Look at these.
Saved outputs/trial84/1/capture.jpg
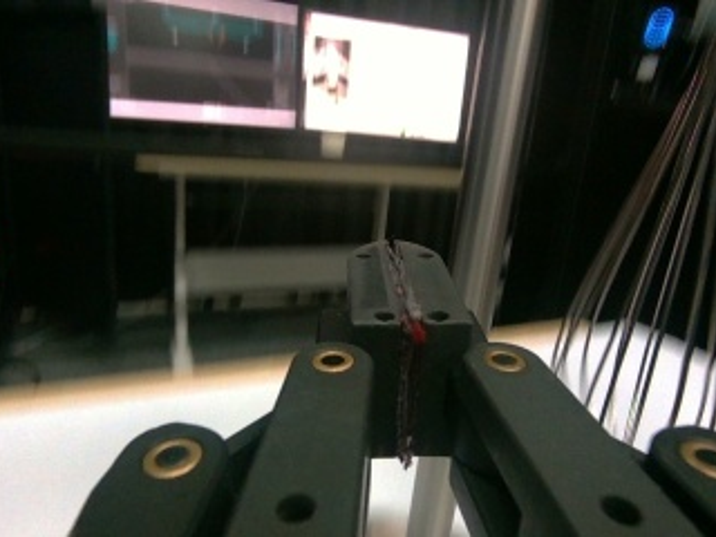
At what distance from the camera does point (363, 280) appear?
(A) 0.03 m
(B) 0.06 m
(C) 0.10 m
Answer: C
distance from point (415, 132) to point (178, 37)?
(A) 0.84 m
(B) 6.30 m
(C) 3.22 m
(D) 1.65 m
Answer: A
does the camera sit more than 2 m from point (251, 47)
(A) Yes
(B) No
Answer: B
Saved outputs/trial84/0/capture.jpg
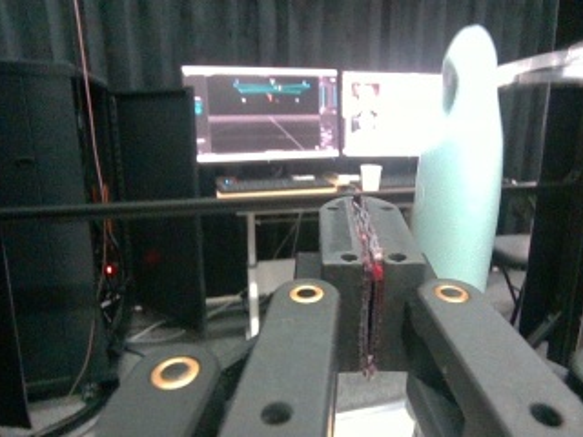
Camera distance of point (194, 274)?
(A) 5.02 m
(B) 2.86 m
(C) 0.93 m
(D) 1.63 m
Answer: D
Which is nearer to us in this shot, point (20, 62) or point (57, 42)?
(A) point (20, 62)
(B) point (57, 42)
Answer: A
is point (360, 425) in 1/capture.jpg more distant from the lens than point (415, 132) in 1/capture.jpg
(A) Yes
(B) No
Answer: B
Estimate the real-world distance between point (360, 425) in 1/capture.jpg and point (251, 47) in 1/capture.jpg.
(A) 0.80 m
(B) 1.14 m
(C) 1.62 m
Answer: C
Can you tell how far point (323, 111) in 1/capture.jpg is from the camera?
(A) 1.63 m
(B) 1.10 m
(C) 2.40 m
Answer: A
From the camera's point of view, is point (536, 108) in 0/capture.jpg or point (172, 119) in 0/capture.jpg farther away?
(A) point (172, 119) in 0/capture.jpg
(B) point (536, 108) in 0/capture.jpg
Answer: B
